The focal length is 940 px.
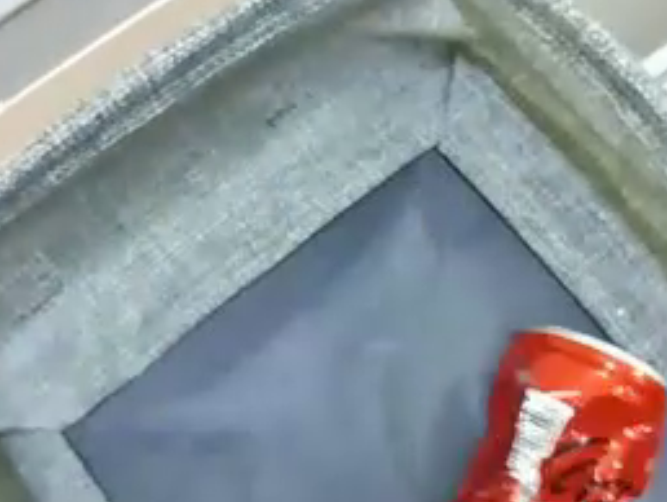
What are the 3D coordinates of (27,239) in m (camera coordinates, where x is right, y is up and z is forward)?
(-0.089, 0.005, 0.263)

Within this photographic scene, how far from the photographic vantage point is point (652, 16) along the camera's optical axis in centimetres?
114.9

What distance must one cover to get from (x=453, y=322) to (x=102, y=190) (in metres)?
0.125

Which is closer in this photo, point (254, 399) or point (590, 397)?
point (590, 397)

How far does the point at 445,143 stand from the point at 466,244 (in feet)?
0.119

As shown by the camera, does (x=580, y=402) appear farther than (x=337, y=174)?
No

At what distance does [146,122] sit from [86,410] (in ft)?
0.353

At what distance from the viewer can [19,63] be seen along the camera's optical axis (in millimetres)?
1205

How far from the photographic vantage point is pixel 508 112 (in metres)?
0.313

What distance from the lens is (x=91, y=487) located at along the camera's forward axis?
0.298 m

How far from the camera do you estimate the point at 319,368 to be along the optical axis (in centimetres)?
31.3

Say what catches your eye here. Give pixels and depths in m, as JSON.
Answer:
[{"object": "basket", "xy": [202, 172], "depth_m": 0.288}]

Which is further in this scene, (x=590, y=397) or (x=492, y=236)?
(x=492, y=236)

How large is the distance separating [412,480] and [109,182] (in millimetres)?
134

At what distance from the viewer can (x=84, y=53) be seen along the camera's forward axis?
37.1cm

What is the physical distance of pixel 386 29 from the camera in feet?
0.931

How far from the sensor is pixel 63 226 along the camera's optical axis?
0.268 metres

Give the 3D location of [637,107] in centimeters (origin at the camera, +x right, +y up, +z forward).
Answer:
(8.3, 4.0, 24.6)
